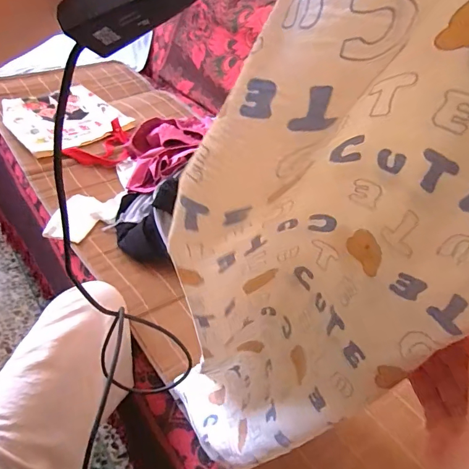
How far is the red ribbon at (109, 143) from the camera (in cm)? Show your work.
Edges: (63, 155), (119, 122)
Real size ≈ 17.4 cm
Apparent size = √((119 − 63)² + (155 − 122)²) = 65 px
Focal length ≈ 400 px
Distance from the camera = focal length × real size ÷ apparent size = 400 × 17.4 ÷ 65 = 107.1 cm
